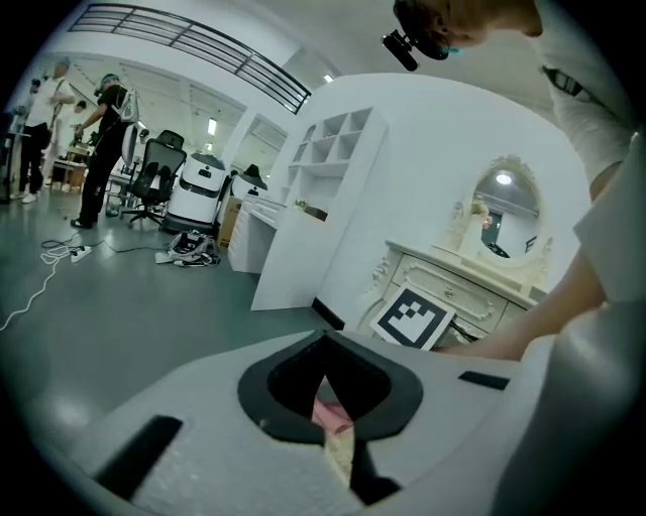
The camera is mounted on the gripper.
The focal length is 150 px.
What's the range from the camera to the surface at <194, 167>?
Looks like 1.336 meters.
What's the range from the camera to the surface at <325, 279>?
Looks like 1.322 meters.
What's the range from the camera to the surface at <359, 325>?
Looks like 0.607 meters.
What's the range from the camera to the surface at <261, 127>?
Looks like 2.580 meters.
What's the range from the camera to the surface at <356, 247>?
Looks like 1.172 meters.
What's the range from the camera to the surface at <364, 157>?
Looks like 1.098 meters.
